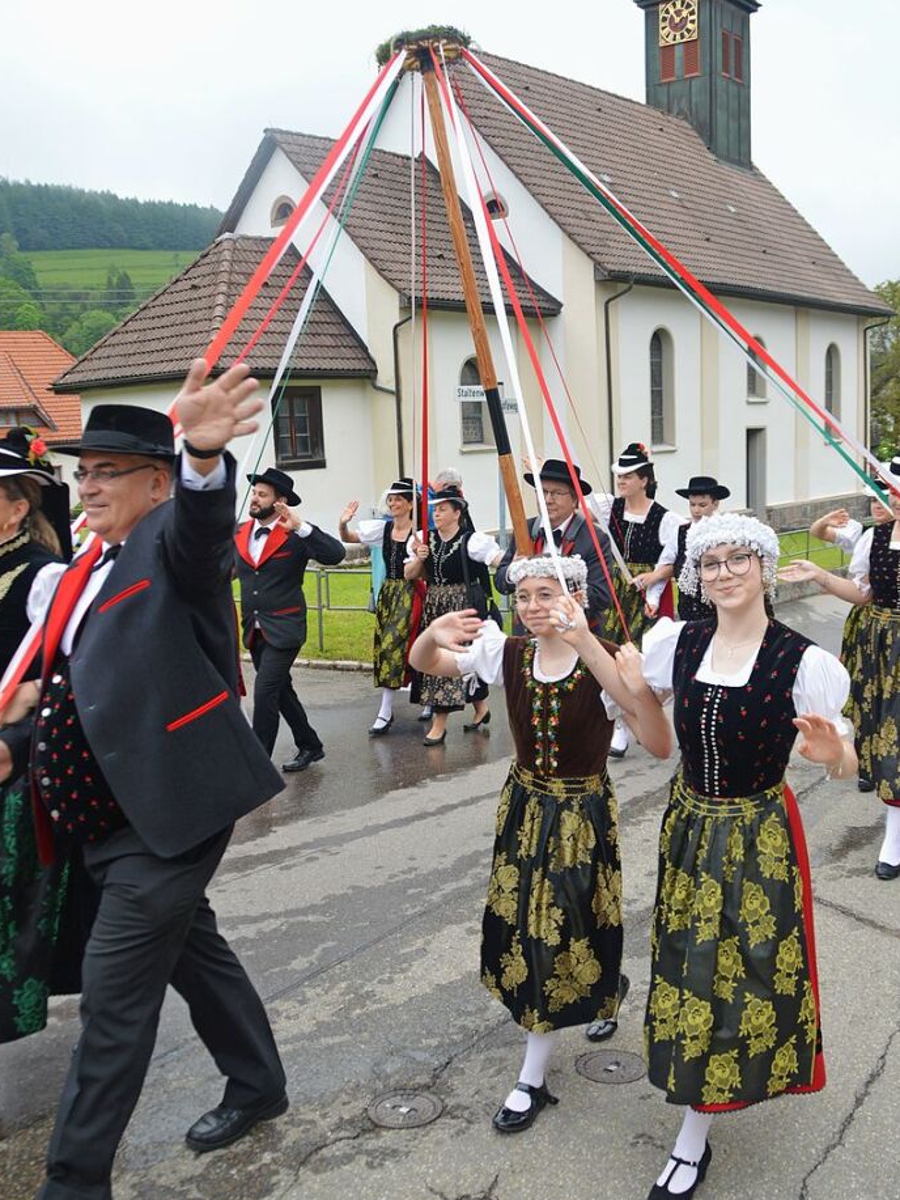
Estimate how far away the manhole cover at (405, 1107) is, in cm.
345.3
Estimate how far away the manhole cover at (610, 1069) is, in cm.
368.2
